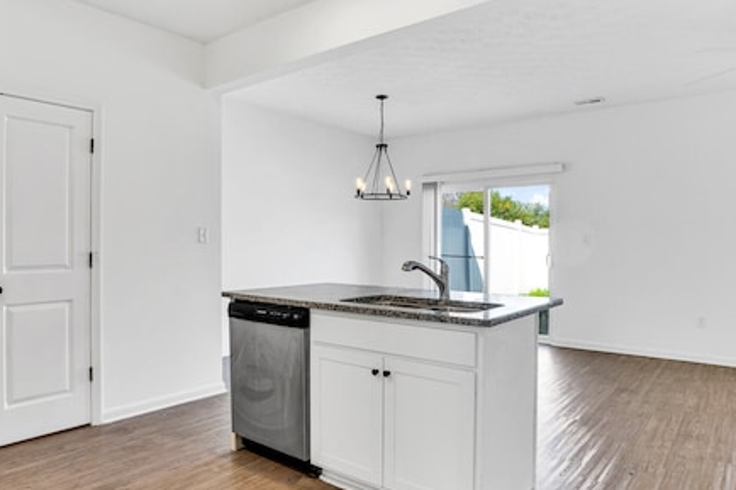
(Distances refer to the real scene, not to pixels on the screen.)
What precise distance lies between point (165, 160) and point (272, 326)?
5.63ft

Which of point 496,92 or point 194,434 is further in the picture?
point 496,92

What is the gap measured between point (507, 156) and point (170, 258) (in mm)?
4344

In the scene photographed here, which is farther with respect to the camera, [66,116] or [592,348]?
[592,348]

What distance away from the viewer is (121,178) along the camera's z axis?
3.66 meters

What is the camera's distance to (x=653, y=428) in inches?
143

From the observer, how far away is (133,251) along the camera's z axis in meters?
3.73

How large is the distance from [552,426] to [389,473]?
1.64m

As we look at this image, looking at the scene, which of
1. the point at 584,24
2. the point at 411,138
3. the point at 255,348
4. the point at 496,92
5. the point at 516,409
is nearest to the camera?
the point at 516,409

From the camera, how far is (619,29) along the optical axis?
3.79 metres

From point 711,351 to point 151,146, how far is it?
18.0 ft

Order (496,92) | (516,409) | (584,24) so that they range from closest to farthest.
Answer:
1. (516,409)
2. (584,24)
3. (496,92)

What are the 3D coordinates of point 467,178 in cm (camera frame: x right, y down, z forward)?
(127, -85, 708)

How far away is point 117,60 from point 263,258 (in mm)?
2813

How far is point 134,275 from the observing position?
3.75 meters

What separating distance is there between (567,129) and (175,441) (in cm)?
519

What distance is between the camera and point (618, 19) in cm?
362

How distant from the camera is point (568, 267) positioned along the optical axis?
20.9 ft

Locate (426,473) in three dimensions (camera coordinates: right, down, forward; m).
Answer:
(0.25, 0.98, 2.36)

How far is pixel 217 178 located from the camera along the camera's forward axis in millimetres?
4242

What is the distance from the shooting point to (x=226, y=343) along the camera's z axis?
5580 mm

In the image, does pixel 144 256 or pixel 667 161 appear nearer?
pixel 144 256

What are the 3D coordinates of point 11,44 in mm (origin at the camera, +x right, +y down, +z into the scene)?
(-2098, -1176, 3170)
